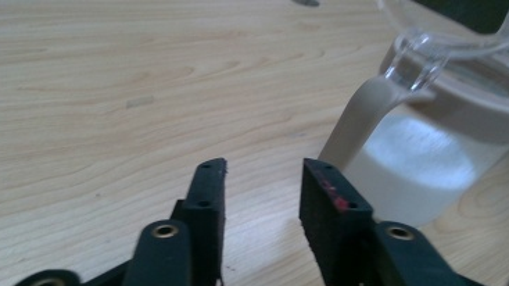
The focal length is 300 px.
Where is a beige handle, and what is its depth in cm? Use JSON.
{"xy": [377, 96], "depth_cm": 13.0}
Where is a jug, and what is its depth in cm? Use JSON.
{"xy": [454, 95], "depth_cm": 12.9}
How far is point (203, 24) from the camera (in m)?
0.353
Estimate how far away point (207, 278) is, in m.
0.079
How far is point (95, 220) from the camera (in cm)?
16.2
